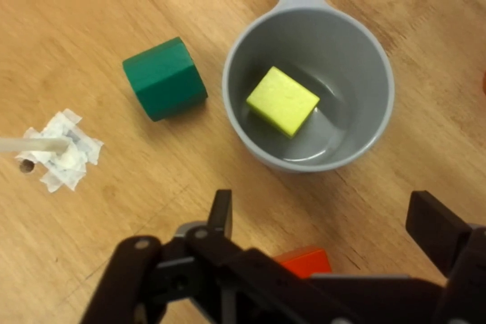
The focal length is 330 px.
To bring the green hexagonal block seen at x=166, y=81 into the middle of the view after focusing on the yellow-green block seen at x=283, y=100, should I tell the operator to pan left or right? left
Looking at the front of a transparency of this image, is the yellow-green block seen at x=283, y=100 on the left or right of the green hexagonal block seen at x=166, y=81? right
